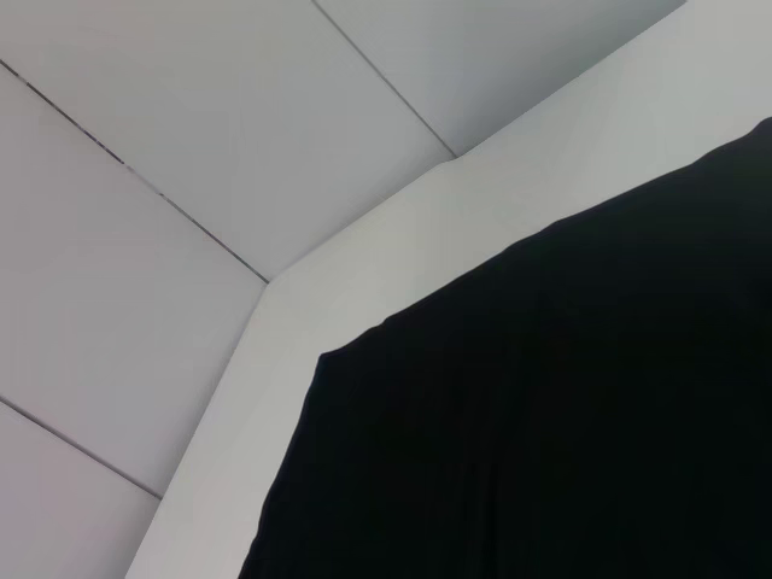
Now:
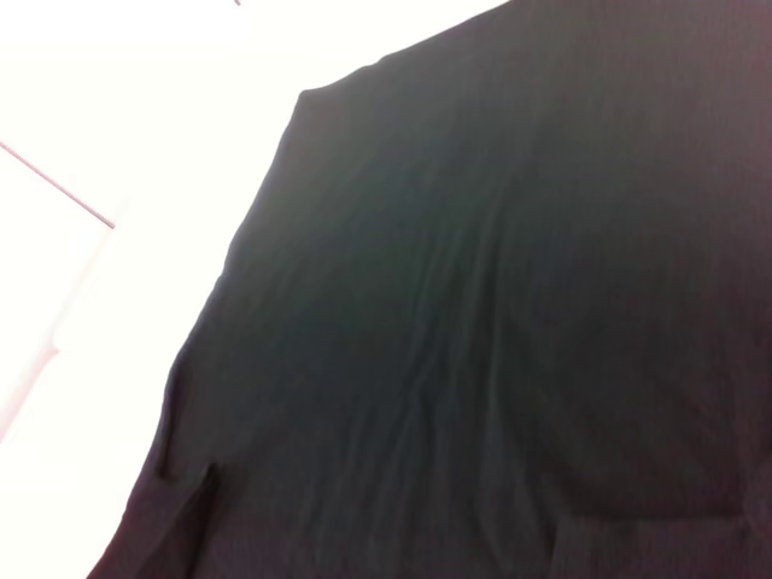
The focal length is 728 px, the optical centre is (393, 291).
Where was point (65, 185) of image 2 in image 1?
[117, 463]
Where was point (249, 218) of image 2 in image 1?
[281, 477]
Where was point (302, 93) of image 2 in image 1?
[321, 355]
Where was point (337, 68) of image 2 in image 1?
[352, 328]
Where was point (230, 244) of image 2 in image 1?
[265, 505]
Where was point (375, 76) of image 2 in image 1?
[385, 332]
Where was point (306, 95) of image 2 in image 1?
[328, 355]
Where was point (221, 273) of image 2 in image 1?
[257, 535]
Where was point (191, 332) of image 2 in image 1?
out of view
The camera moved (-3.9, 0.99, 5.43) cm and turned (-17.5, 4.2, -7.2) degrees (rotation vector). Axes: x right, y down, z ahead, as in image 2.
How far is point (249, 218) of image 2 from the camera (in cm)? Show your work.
Same point in image 1: (281, 477)
Lens distortion: small
Without the rotation = (281, 477) rotated by (17.5, -4.2, 7.2) degrees = (221, 234)
Parallax in x = 221 - 249 = -28 px
Pixels from centre = 221 - 393 = -172 px
Depth = (focal length * move right - pixels from centre * move ahead) / parallax = (728 * (-3.9) - (-172) * 5.43) / (-28) = (-2839.2 - (-933.96)) / (-28) = -1905.24 / (-28) = 68.0 cm
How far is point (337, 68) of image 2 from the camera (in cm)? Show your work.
Same point in image 1: (352, 328)
Lens distortion: small
Without the rotation = (352, 328) rotated by (17.5, -4.2, 7.2) degrees = (306, 92)
Parallax in x = 306 - 337 = -31 px
Pixels from centre = 306 - 393 = -87 px
Depth = (focal length * move right - pixels from centre * move ahead) / parallax = (728 * (-3.9) - (-87) * 5.43) / (-31) = (-2839.2 - (-472.41)) / (-31) = -2366.79 / (-31) = 76.3 cm
